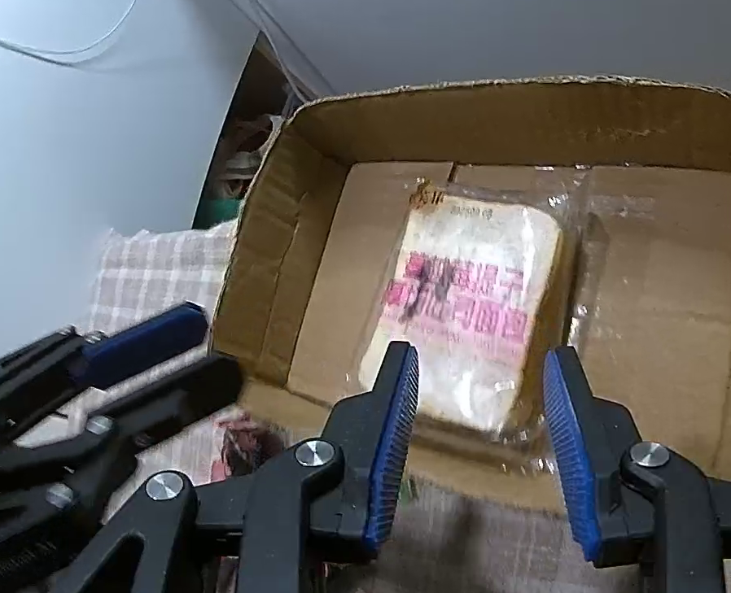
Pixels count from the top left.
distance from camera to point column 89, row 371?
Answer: 17.2 centimeters
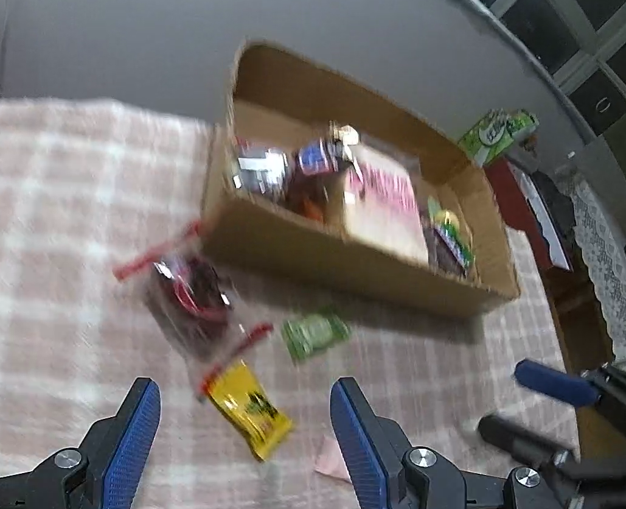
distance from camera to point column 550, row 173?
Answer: 114.2 centimeters
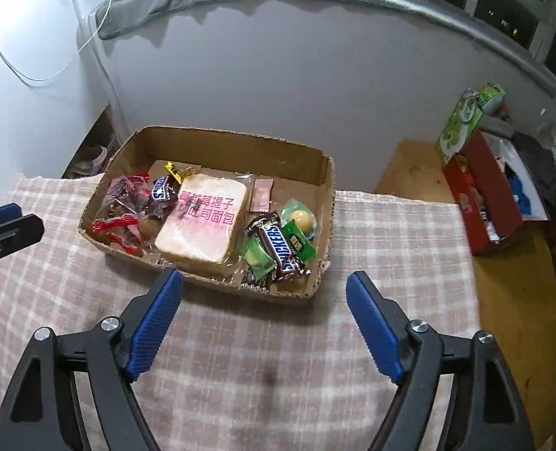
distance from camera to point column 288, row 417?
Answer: 20.1 centimeters
